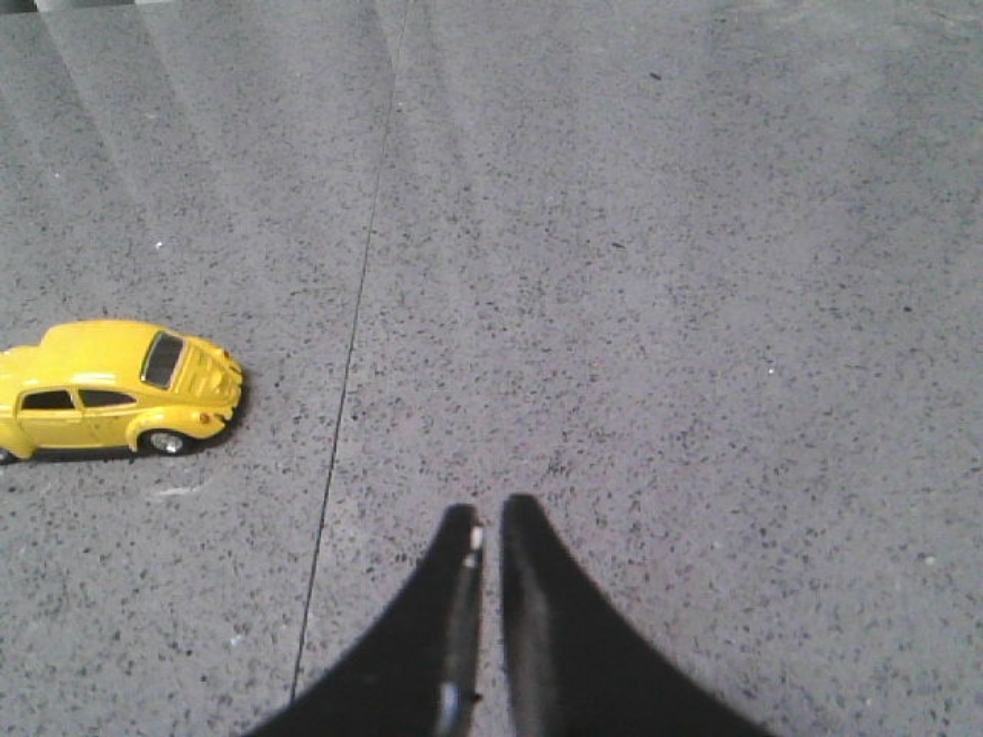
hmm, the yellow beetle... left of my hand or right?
left
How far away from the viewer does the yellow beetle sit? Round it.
27 cm
